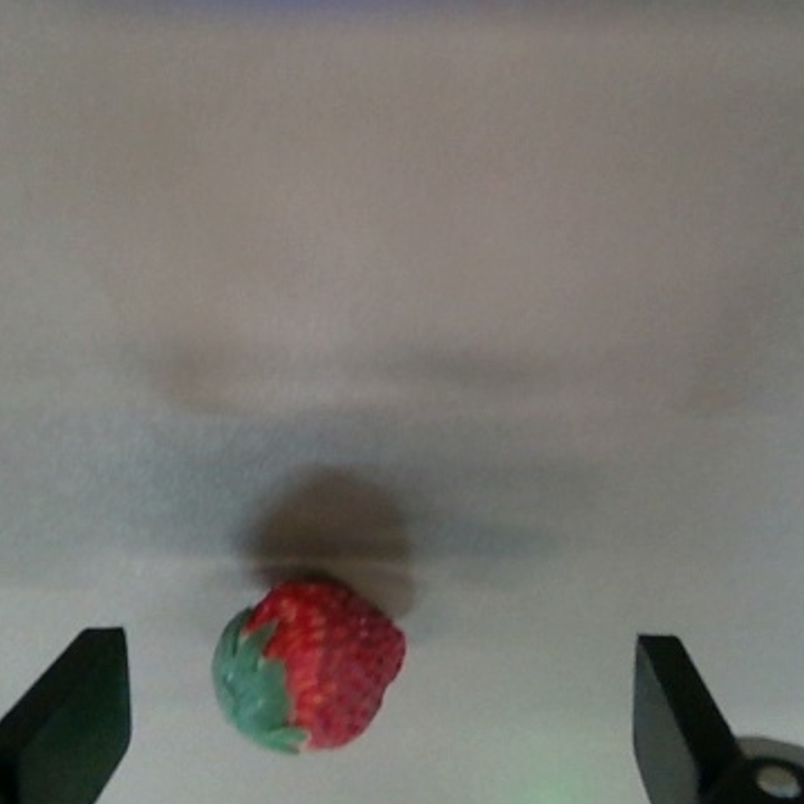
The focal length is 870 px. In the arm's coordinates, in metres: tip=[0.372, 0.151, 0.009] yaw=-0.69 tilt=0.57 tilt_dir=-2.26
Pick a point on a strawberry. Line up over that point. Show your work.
Strawberry: pixel (303, 661)
Going straight down, the gripper lands at: (392, 574)
Error right in the image ≈ -0.016 m
Error up in the image ≈ 0.000 m
Image right, in the arm's axes = (cos(yaw), sin(yaw)) = (cos(-0.69), sin(-0.69)) = (0.771, -0.637)
Image up, in the arm's axes = (-sin(yaw), cos(yaw)) = (0.637, 0.771)
Move = error right × image right + error up × image up = -0.016 × (0.771, -0.637) + 0.000 × (0.637, 0.771) = (-0.012, 0.010) m
Goal = tip + move = (0.372, 0.151) + (-0.012, 0.010) = (0.360, 0.161) m
Length of the move = √((-0.012)² + 0.010²) = 0.016 m
Lined up already (within 0.02 m)? 0.016 < 0.02, so yes
